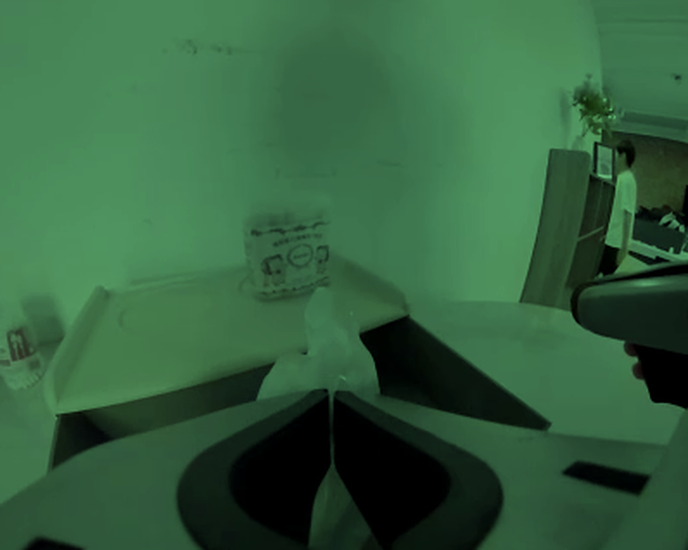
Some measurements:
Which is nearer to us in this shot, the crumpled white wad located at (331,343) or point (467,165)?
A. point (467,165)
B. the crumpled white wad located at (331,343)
B. the crumpled white wad located at (331,343)

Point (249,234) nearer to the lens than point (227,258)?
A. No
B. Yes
B. Yes

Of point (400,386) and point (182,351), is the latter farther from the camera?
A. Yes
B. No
B. No

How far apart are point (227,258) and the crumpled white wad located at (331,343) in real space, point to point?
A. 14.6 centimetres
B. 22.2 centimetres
B. 22.2 centimetres

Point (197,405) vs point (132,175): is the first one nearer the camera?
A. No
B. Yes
B. Yes

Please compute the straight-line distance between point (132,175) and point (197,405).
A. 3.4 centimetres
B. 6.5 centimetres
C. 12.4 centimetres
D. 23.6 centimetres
D. 23.6 centimetres

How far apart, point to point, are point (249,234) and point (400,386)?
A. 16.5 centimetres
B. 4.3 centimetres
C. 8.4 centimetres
A. 16.5 centimetres

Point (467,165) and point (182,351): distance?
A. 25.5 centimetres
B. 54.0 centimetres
B. 54.0 centimetres

